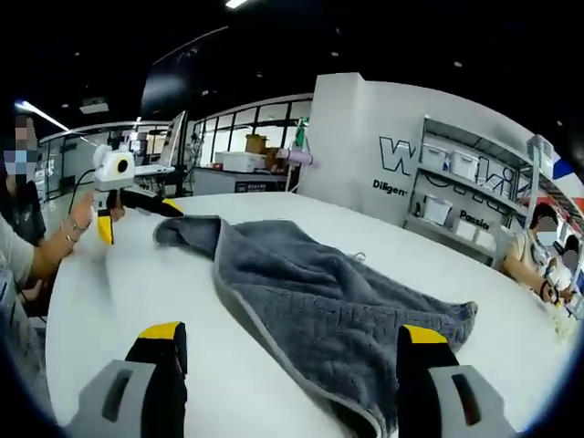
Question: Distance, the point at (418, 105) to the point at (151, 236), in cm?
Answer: 272.9

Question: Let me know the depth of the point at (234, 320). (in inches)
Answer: 8.2

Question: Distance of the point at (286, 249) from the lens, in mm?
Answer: 394

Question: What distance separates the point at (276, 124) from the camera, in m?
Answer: 3.509

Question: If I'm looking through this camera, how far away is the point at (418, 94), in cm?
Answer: 150.8

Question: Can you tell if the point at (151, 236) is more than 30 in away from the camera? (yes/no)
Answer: No

